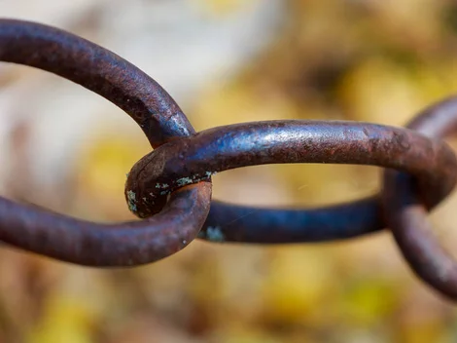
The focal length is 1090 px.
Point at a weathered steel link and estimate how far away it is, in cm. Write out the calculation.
Location: (289, 150)
Edges: (128, 179), (455, 159)
Apparent size = √((455 − 128)² + (179 − 159)²) = 328 px
Actual size ≈ 7.7 cm
Depth = focal length × actual size ÷ apparent size = 1090 × 7.7 ÷ 328 = 25.6 cm
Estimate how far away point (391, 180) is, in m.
0.292
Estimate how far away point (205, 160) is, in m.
0.250
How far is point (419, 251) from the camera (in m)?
0.295
